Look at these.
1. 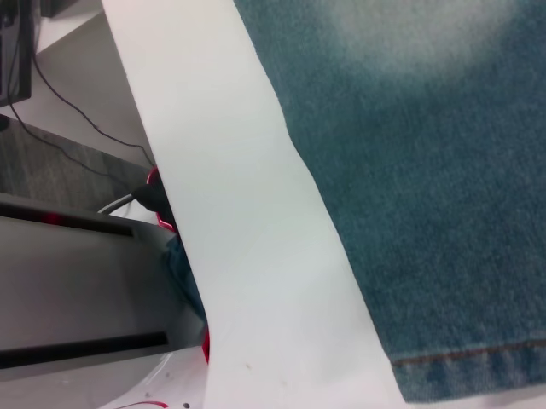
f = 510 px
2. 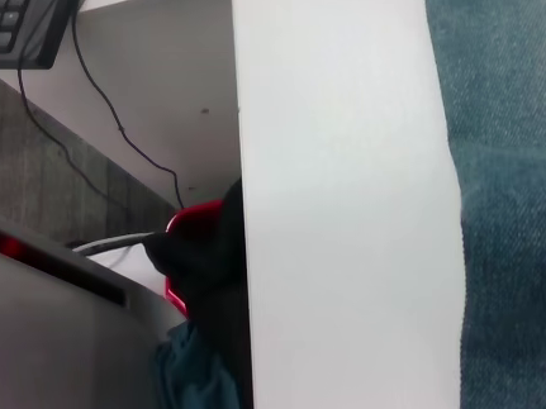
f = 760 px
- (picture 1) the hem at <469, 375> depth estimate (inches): 8
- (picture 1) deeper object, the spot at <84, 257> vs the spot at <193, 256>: spot at <84, 257>
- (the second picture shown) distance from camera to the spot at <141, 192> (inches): 58
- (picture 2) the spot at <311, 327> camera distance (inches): 10
